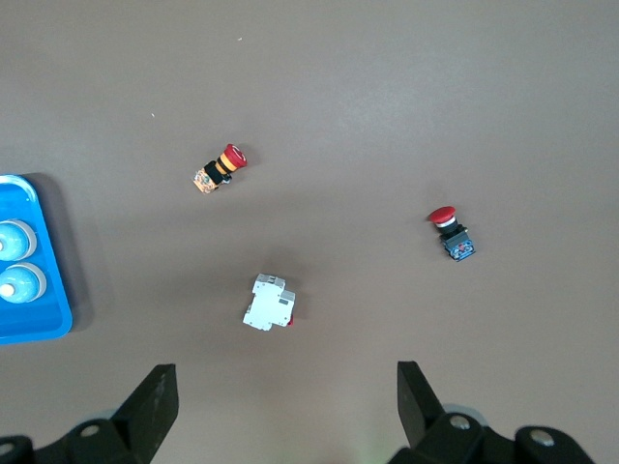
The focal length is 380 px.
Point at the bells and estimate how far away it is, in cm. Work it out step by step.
Location: (13, 240)
Endpoints: (18, 221), (18, 260)
Span in the image = 260 − 221 = 39 px
Actual span ≈ 6.0 cm
Distance from the camera = focal length × actual span ÷ span in the image = 380 × 6.0 ÷ 39 = 58.5 cm
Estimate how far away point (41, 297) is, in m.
0.610
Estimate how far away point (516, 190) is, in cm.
55.5
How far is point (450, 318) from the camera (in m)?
0.604
